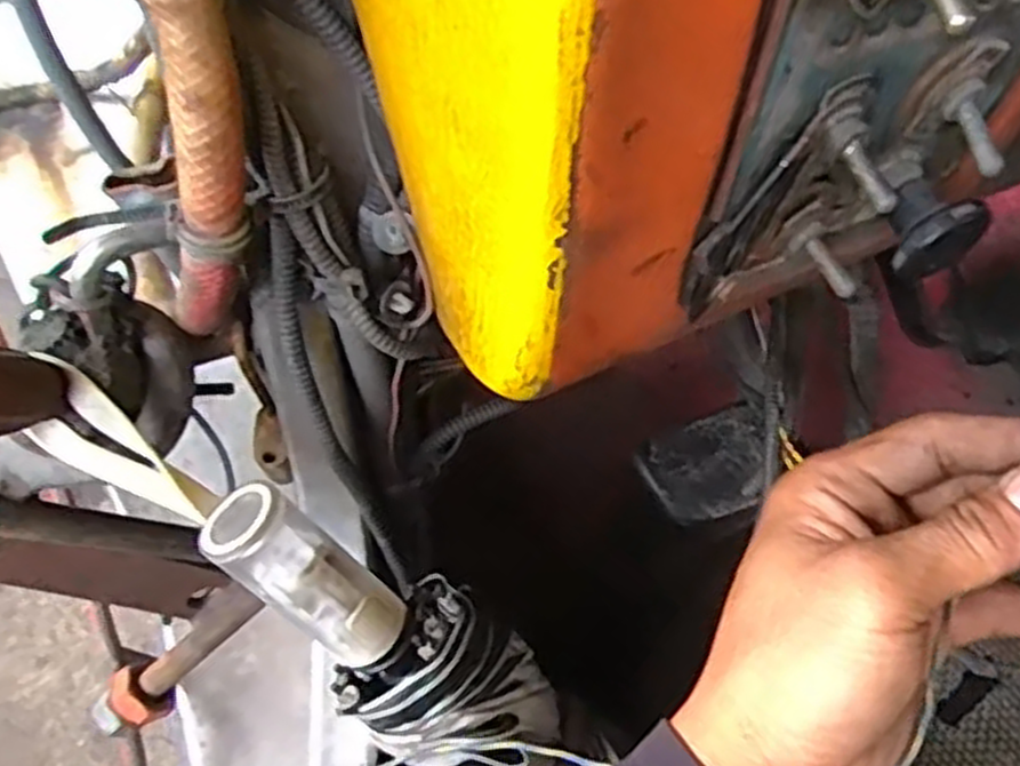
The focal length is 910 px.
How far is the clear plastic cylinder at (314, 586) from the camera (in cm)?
32.8
